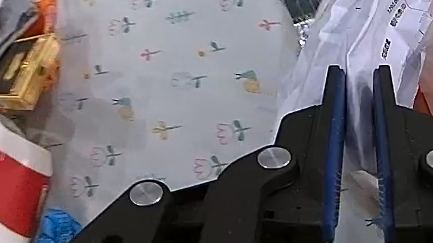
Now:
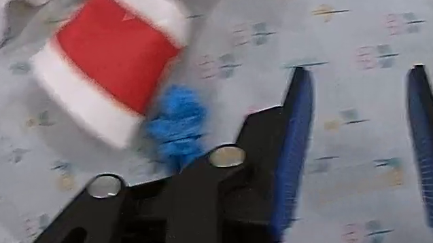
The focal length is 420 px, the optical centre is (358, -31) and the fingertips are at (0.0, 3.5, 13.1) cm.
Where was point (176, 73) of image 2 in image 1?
[52, 197]
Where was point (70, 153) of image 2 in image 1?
out of view
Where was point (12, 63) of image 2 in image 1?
out of view
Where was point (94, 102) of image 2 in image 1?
out of view
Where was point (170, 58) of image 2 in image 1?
[44, 185]
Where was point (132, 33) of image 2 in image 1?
[8, 170]
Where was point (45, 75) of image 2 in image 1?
out of view
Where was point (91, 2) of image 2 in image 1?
out of view
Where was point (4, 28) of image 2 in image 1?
out of view
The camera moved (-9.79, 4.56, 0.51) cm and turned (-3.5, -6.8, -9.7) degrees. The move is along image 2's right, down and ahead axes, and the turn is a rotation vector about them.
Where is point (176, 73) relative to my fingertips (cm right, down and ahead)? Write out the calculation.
In image 1: (52, 197)
Lens distortion: too large to triangulate
Depth ≈ 22.8 cm
Right of the camera ≈ -10.9 cm
Down from the camera ≈ 6.3 cm
From the fingertips = (right, down, depth) - fingertips = (-10.9, 6.3, 22.8) - (0.0, 3.5, 13.1) = (-10.9, 2.8, 9.7) cm
Between the fingers? no
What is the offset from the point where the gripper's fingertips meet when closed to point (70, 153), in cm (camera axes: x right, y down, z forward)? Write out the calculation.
In image 1: out of view, so can't triangulate
Depth ≈ 18.6 cm
Right of the camera ≈ -17.0 cm
Down from the camera ≈ 10.9 cm
From the fingertips = (right, down, depth) - fingertips = (-17.0, 10.9, 18.6) - (0.0, 3.5, 13.1) = (-17.0, 7.4, 5.5) cm
Between the fingers? no
